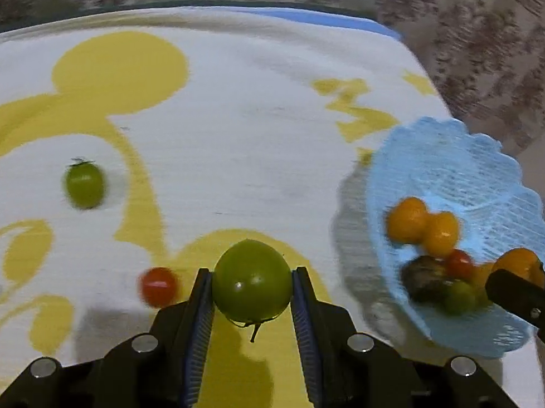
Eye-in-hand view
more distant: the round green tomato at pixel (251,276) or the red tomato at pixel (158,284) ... the red tomato
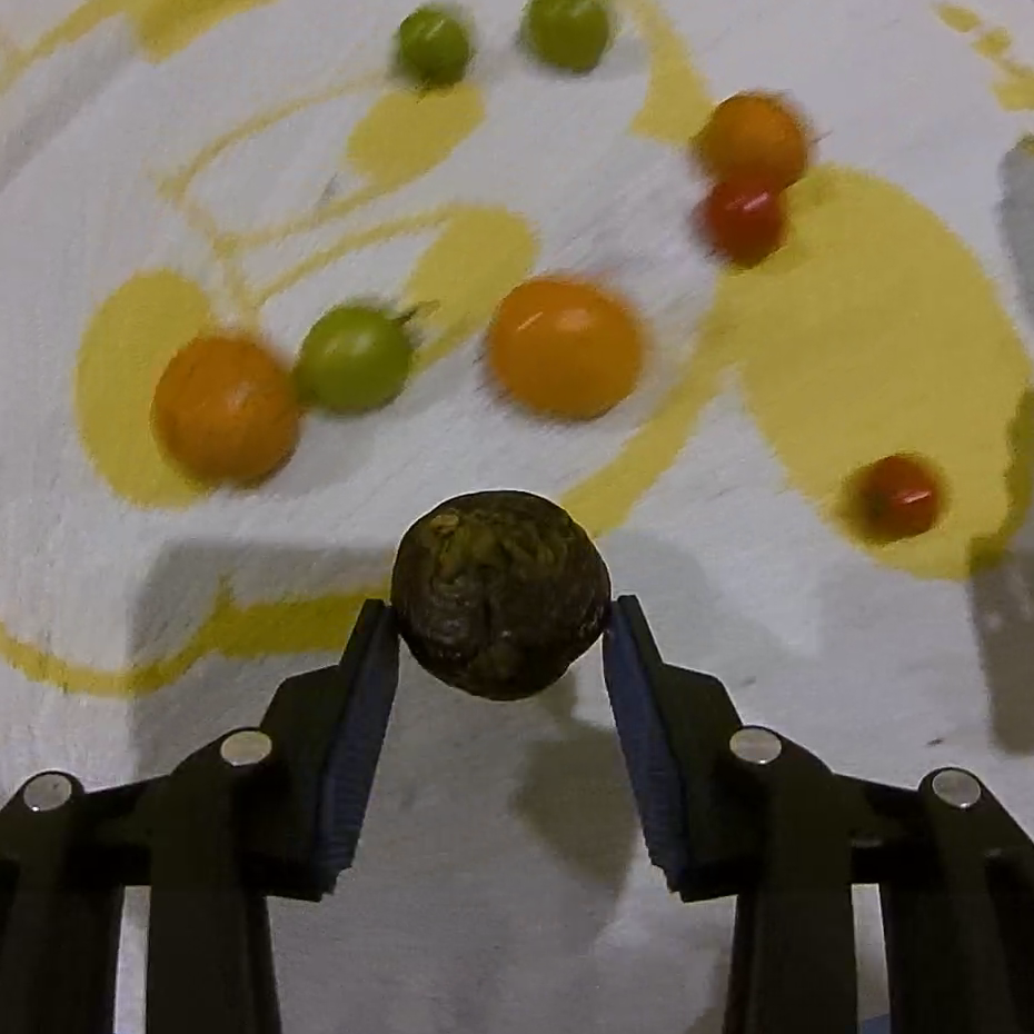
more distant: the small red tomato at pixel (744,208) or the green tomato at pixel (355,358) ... the small red tomato
